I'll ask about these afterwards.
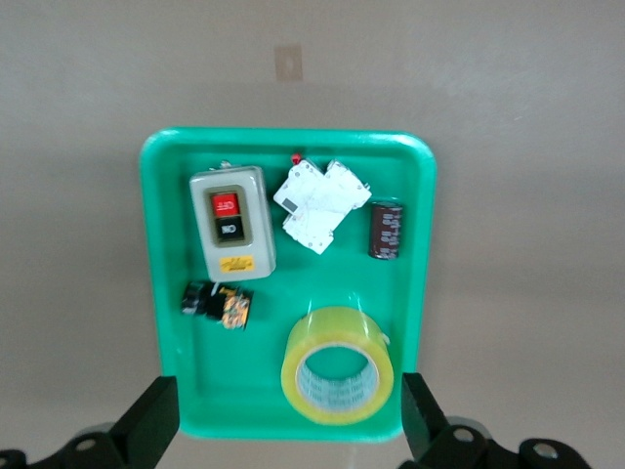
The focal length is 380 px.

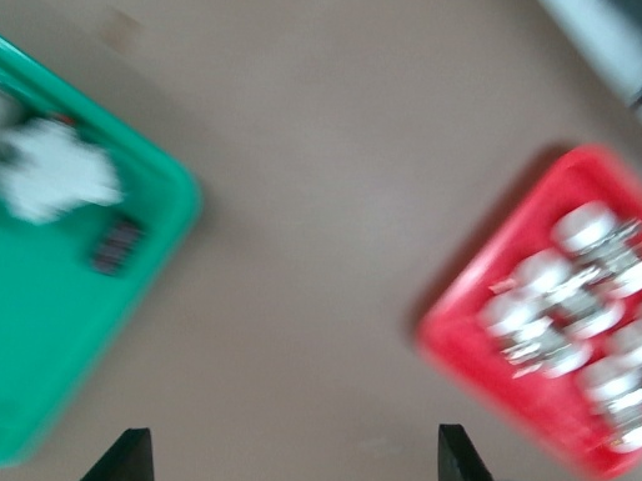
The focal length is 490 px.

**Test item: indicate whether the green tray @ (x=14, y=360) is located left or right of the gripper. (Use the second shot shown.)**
Left

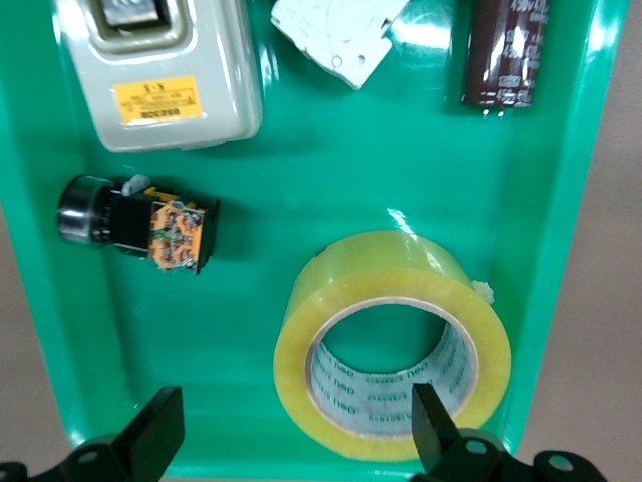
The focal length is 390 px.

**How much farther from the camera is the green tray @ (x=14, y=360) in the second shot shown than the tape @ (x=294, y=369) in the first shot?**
75 mm

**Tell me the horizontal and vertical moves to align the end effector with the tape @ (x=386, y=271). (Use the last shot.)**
Right 37 mm; up 51 mm

